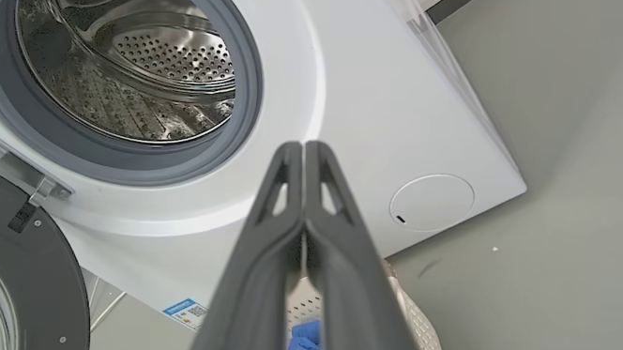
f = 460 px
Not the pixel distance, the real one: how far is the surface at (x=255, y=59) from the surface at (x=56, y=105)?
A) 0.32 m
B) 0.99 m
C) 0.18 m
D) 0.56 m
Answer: A
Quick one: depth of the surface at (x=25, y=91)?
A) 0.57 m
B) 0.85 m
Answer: A
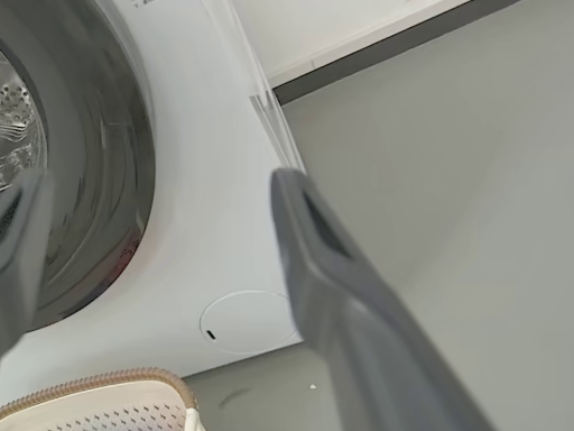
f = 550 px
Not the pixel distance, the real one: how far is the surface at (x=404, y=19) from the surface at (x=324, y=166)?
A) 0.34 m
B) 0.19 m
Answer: A
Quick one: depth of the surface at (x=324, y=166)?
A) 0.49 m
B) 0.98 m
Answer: B
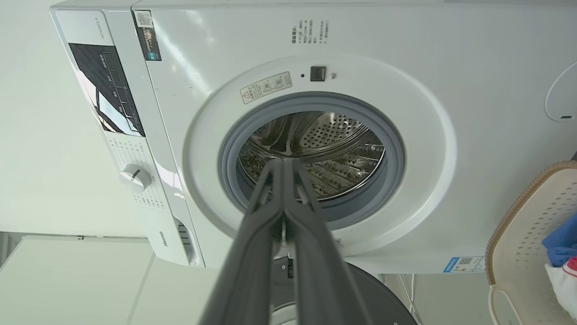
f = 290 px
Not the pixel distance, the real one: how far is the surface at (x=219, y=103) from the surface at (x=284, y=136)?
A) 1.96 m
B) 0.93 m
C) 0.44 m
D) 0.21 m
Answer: C
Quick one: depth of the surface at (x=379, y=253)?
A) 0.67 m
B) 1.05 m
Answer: A
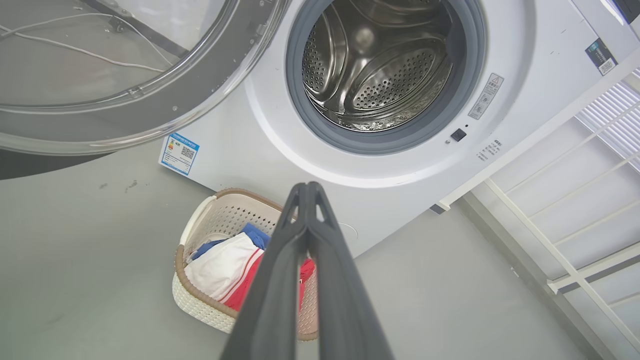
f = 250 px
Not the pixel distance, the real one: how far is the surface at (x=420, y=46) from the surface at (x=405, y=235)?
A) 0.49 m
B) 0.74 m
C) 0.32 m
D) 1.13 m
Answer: B
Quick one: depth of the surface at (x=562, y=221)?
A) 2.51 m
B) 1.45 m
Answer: B
